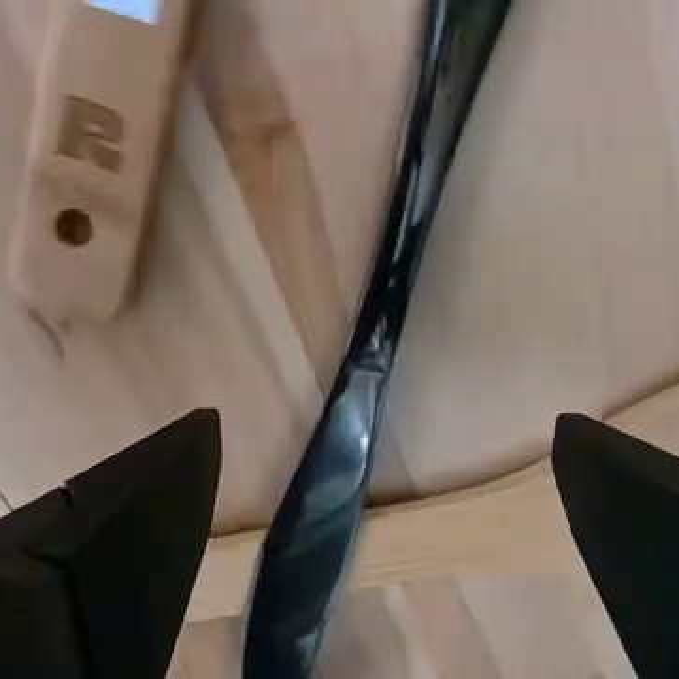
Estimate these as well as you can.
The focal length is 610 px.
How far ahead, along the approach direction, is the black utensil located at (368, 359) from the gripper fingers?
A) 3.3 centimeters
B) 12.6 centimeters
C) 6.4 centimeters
A) 3.3 centimeters
